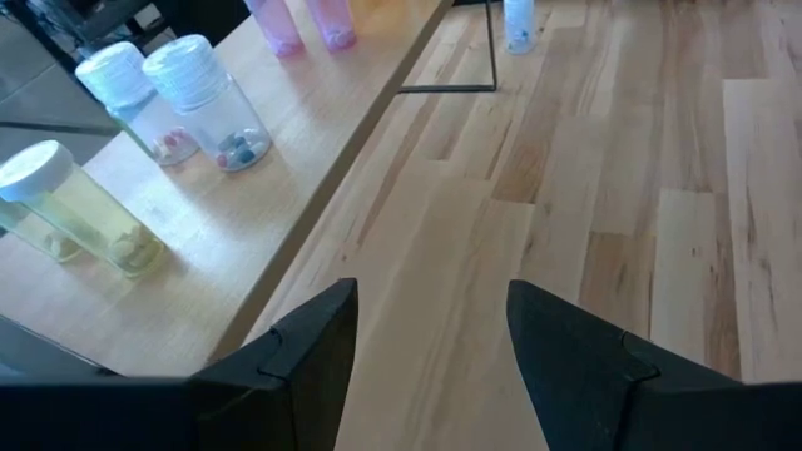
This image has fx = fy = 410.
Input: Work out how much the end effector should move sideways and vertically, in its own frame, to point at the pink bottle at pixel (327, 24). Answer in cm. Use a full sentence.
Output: The alignment correction needed for the pink bottle at pixel (327, 24) in the tool frame is 6.1 centimeters to the left and 9.1 centimeters up.
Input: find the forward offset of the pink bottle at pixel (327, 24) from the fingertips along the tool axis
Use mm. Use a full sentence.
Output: Along where the gripper points, the separation between its tips and the pink bottle at pixel (327, 24) is 200 millimeters.
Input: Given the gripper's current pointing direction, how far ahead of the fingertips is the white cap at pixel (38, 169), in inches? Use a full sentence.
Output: The approach-axis offset between the TCP and the white cap at pixel (38, 169) is 1.8 inches.
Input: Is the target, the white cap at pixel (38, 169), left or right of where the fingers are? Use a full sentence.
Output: The white cap at pixel (38, 169) is positioned to the gripper's left.
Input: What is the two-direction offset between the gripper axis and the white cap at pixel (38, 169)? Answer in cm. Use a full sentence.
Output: The in-plane displacement from the gripper axis to the white cap at pixel (38, 169) amounts to 14.1 centimeters to the left and 2.6 centimeters up.
